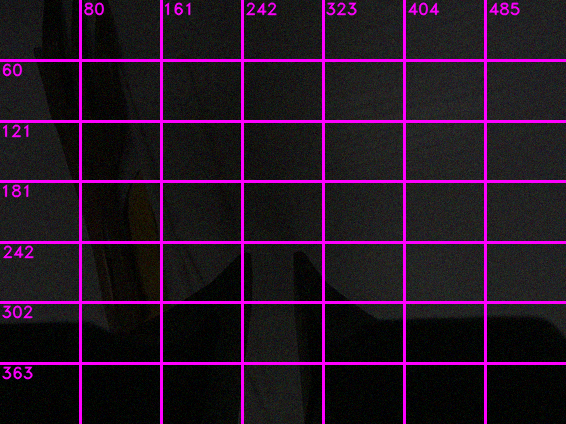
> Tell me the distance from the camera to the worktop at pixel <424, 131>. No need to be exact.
12 centimeters.
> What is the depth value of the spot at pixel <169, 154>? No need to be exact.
13 centimeters.
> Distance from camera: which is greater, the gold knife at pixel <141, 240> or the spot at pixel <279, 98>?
The gold knife at pixel <141, 240>.
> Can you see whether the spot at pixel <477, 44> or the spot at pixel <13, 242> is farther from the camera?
The spot at pixel <13, 242>.
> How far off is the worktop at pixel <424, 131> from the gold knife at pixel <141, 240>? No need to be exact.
13 centimeters.
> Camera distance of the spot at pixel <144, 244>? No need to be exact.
16 centimeters.
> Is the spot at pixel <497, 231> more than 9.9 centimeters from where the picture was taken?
Yep.
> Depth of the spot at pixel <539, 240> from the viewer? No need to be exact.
15 centimeters.
